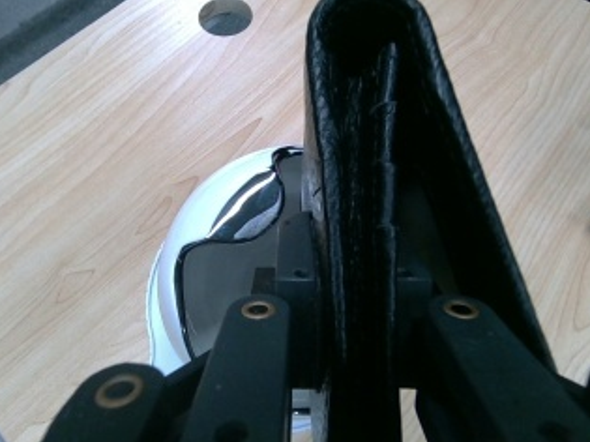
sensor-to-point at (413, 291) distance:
8 cm
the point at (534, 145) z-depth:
33 cm
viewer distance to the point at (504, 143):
33 cm
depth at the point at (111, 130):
32 cm
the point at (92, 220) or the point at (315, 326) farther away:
the point at (92, 220)
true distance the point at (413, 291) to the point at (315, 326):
2 cm
